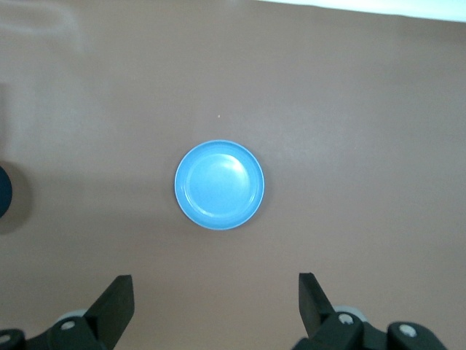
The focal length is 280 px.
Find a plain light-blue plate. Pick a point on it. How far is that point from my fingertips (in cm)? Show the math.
Where the fingertips would meet: at (216, 278), depth: about 16.4 cm
Plain light-blue plate: at (219, 178), depth: about 63.8 cm
Ahead = object depth - fingertip depth = 63.8 - 16.4 = 47.4 cm
Right of the fingertips: about -2.4 cm
Down from the fingertips: about -5.5 cm
Total distance = sqrt(ahead^2 + right^2 + down^2) = sqrt(47.4^2 + (-2.4)^2 + (-5.5)^2) = 47.8 cm
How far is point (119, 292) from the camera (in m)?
0.131
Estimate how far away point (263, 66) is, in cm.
63.1
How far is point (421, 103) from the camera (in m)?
0.626
